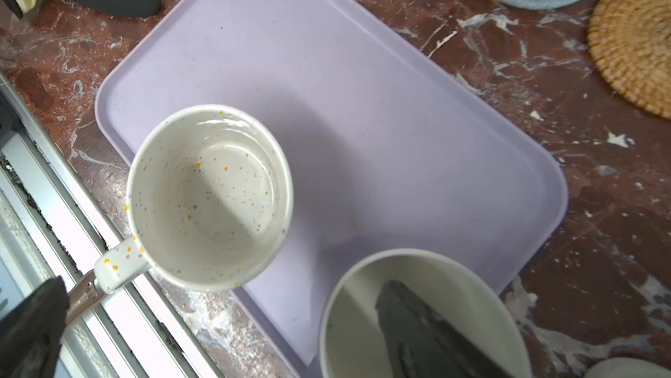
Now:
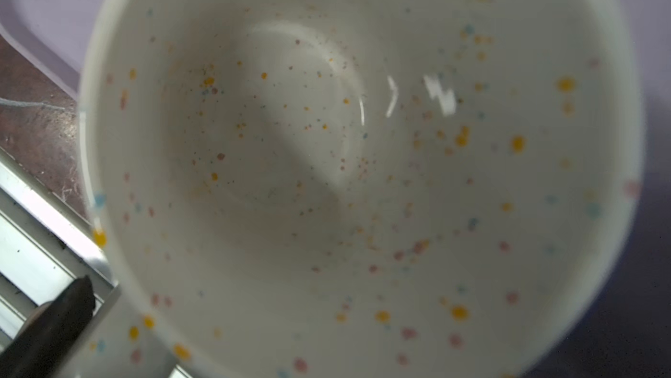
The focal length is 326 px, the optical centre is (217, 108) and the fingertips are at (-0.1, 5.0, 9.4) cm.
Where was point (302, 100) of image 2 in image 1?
[243, 186]
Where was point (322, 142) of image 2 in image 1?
[250, 212]
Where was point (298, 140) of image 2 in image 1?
[237, 208]
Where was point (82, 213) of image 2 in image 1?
[119, 228]
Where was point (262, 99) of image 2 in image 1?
[222, 181]
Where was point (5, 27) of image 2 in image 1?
[101, 123]
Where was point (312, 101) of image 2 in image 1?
[248, 188]
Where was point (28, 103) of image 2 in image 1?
[103, 162]
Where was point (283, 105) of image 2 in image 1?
[233, 187]
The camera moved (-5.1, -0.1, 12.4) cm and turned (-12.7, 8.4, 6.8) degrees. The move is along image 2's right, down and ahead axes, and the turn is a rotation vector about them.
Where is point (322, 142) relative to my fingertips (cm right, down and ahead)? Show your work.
In image 1: (250, 212)
Lens distortion: small
Without the rotation = (250, 212) rotated by (12.7, -8.4, -6.8) degrees = (209, 135)
Disparity in x = 209 - 322 = -113 px
Pixels from centre = 209 - 217 = -8 px
Depth = (focal length × move right - pixels from centre × move ahead) / disparity = (326 × (-5.1) - (-8) × 12.4) / (-113) = (-1662.6 - (-99.2)) / (-113) = -1563.4 / (-113) = 13.8 cm
Right of the camera = (x - centre x) × depth / focal length = (322 - 217) × 13.8 / 326 = 4.4 cm
Down from the camera = (y - centre y) × depth / focal length = (142 - 108) × 13.8 / 326 = 1.4 cm
From the fingertips = (right, down, depth) - fingertips = (4.4, 1.4, 13.8) - (-0.1, 5.0, 9.4) = (4.5, -3.6, 4.4) cm
If I closed now, would that point be between the fingertips? no
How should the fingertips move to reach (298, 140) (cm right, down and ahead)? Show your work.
In image 1: (237, 208)
Lens distortion: small
Without the rotation = (237, 208) rotated by (12.7, -8.4, -6.8) degrees = (196, 133)
Disparity in x = 196 - 298 = -102 px
Pixels from centre = 196 - 217 = -21 px
Depth = (focal length × move right - pixels from centre × move ahead) / disparity = (326 × (-5.1) - (-21) × 12.4) / (-102) = (-1662.6 - (-260.4)) / (-102) = -1402.2 / (-102) = 13.7 cm
Right of the camera = (x - centre x) × depth / focal length = (298 - 217) × 13.7 / 326 = 3.4 cm
Down from the camera = (y - centre y) × depth / focal length = (140 - 108) × 13.7 / 326 = 1.3 cm
From the fingertips = (right, down, depth) - fingertips = (3.4, 1.3, 13.7) - (-0.1, 5.0, 9.4) = (3.5, -3.7, 4.3) cm
If I closed now, would that point be between the fingertips? no
